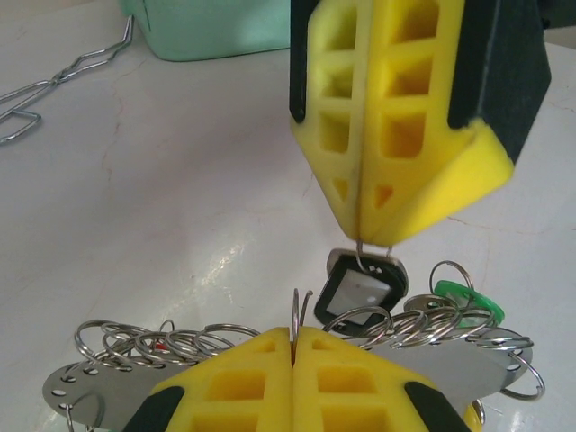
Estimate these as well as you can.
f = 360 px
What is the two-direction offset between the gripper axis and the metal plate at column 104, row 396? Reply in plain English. To center the metal plate at column 104, row 396 on the tool axis, the gripper moves 6.0 centimeters to the left and 2.7 centimeters down.
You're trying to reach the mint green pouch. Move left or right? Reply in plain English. In the photo, the mint green pouch is found to the left of the gripper.
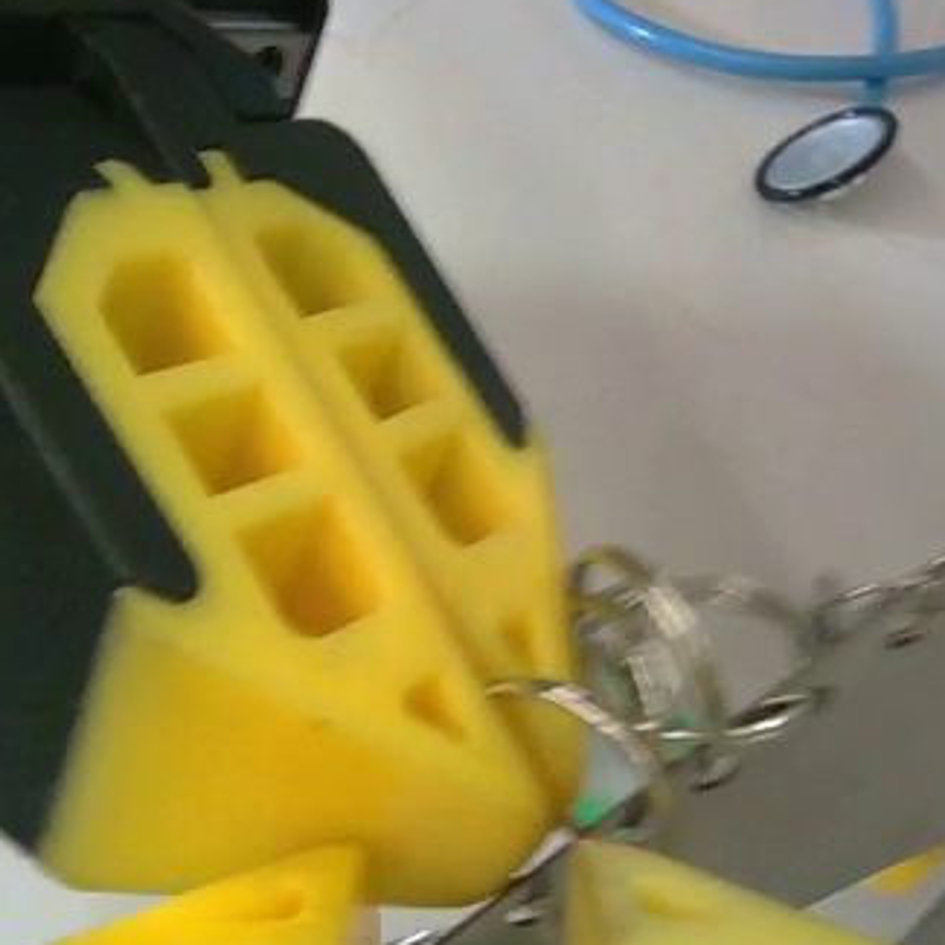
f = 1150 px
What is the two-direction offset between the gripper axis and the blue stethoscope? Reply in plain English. To center the blue stethoscope on the tool axis, the gripper moves 11.7 centimeters to the right and 1.0 centimeters up.
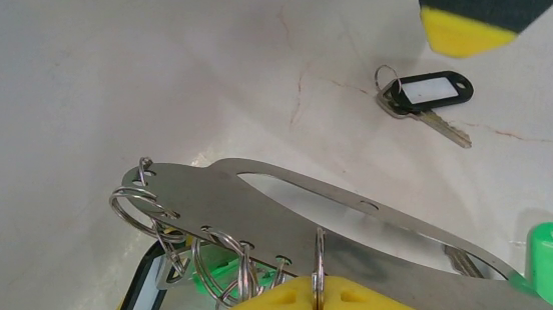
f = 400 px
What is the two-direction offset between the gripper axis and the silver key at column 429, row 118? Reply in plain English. To center the silver key at column 429, row 118 on the tool axis, the gripper moves 5.7 centimeters to the right and 0.1 centimeters up.
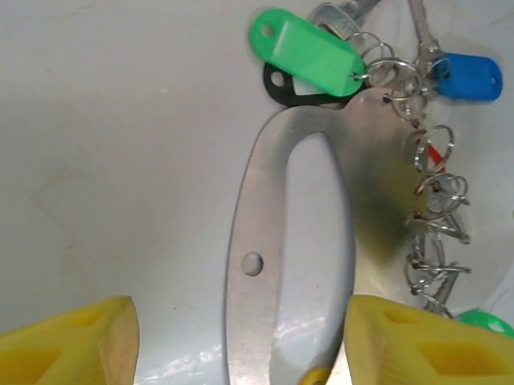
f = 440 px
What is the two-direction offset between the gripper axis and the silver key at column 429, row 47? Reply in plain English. To center the silver key at column 429, row 47 on the tool axis, the gripper moves 8.8 centimeters to the right and 3.1 centimeters up.
